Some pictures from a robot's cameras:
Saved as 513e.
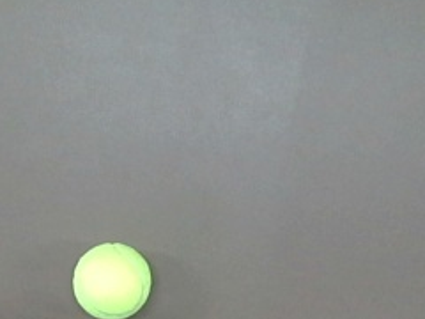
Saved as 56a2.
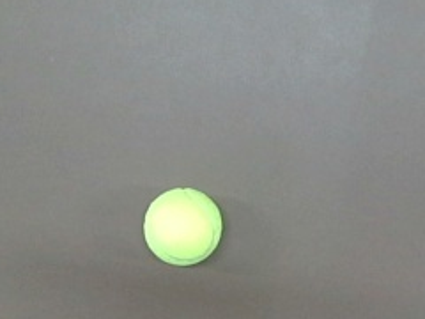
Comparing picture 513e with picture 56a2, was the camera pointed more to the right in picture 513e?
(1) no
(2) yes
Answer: (2)
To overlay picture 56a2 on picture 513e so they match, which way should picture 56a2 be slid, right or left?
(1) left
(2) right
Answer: (1)
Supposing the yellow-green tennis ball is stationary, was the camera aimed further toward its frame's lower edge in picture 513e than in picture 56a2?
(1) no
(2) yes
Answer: (1)
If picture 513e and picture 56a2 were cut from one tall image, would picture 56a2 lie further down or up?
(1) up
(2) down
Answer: (2)
